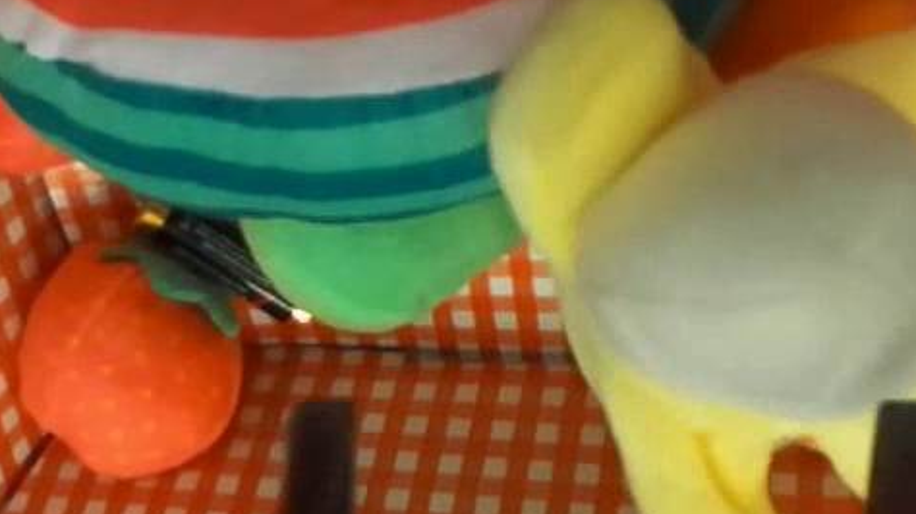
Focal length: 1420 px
Give the depth of the white-and-yellow plush toy seen at (744, 213) relative to the camera.

179 millimeters

Give the 3D distance separating the red-orange plush toy seen at (134, 335) and the white-and-yellow plush toy seen at (744, 213).

180 millimeters

How wide does the hand have to open to take the red-orange plush toy seen at (134, 335)?

54 millimeters

How far does the camera sit from the red-orange plush toy seen at (134, 335)?

329 millimeters

